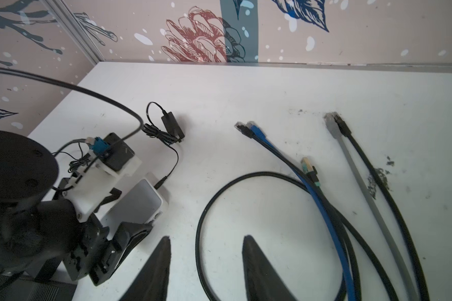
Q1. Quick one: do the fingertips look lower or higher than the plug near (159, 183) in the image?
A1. lower

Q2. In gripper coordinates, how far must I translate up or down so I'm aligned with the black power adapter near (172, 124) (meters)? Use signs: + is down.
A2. 0.030

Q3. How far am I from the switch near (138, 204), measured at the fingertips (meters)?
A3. 0.222

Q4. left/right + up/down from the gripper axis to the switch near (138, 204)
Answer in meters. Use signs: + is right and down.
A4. (-0.110, 0.121)

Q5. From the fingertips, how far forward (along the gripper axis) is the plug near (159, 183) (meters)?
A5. 0.190

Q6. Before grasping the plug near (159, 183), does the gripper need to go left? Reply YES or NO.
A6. YES

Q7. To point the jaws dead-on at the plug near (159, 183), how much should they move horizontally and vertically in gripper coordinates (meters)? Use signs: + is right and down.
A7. (-0.082, 0.111)

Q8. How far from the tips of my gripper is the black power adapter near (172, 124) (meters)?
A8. 0.267

